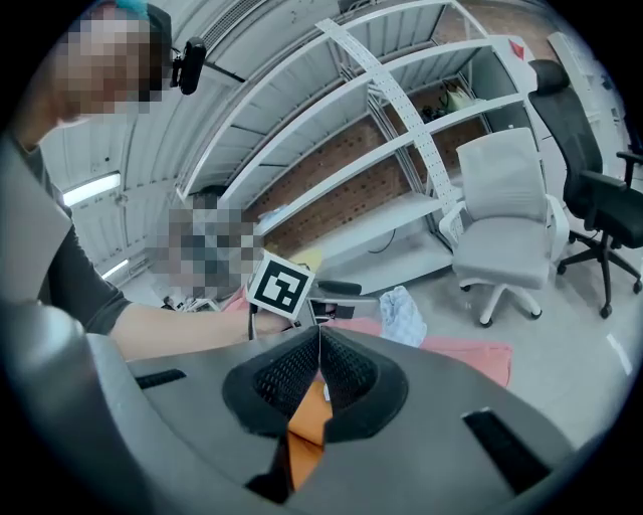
The depth of pixel (246,214) is 6.3 feet.
In the real scene, pixel (357,239) and pixel (272,200) are separated by 4.0 feet, point to point.
Judging by eye, pixel (199,178) is 3.8 feet from the camera.
The range from the camera to pixel (272,200) is 5.7 feet.
Pixel (327,273) is at a depth of 6.2 feet.
From the lens, pixel (220,171) is about 4.5 feet away.
